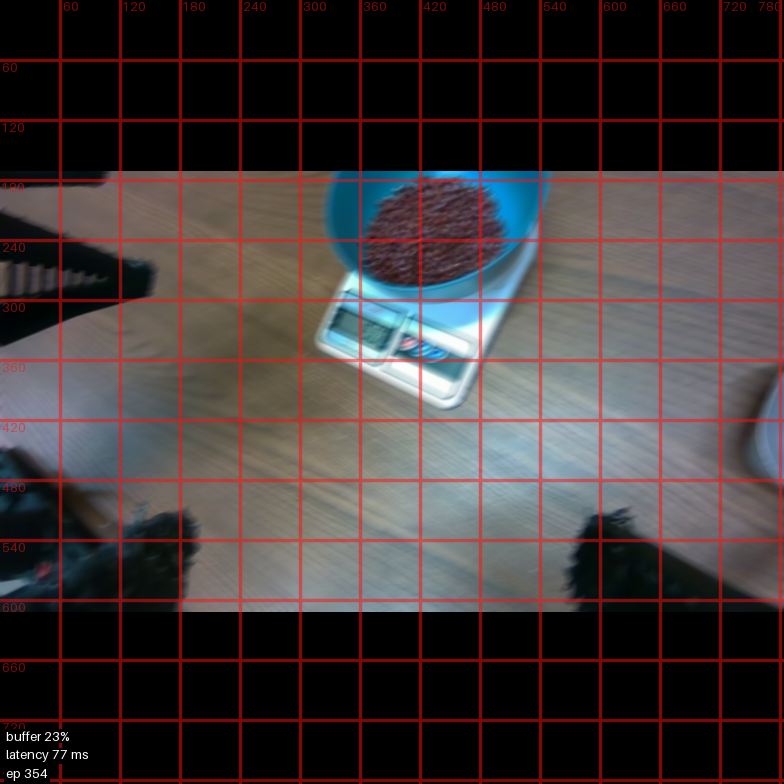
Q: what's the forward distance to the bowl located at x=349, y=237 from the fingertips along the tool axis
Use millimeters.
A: 289 mm
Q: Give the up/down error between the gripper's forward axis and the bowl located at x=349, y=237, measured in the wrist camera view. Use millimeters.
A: Up: 49 mm
